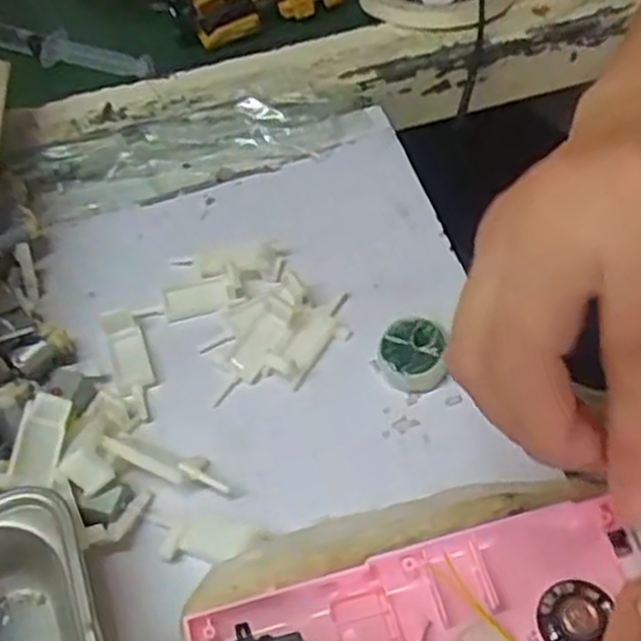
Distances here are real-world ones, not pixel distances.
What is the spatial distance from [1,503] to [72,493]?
0.095ft

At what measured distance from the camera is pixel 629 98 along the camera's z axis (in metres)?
0.256

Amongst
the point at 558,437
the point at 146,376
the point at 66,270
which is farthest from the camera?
the point at 66,270

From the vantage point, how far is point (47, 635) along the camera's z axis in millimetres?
318

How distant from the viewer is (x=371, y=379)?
1.253 ft

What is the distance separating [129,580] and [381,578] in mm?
113

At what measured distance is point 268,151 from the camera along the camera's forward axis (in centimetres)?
47.7

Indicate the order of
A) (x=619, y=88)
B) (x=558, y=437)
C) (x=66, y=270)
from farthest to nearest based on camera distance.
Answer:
(x=66, y=270) > (x=619, y=88) > (x=558, y=437)

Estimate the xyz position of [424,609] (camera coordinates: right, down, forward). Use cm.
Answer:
(3.8, 10.5, 28.6)

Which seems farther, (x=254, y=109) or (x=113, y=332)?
(x=254, y=109)

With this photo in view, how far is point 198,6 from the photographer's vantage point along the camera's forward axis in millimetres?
536

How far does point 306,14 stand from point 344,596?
0.392 meters

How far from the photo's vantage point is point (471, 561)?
0.290 meters

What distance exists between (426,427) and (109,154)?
24.5cm

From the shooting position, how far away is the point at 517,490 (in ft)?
0.975

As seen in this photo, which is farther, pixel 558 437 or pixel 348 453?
pixel 348 453

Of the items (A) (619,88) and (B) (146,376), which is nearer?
(A) (619,88)

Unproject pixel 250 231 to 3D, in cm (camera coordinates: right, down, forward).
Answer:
(-3.7, -4.6, 44.4)

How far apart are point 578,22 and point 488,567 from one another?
36.5 centimetres

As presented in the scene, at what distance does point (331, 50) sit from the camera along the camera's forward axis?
51.0cm

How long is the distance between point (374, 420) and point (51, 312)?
0.583 feet

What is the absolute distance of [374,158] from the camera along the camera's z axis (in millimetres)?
470

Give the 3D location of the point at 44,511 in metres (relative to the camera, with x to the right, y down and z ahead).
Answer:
(-0.106, 0.074, 0.313)
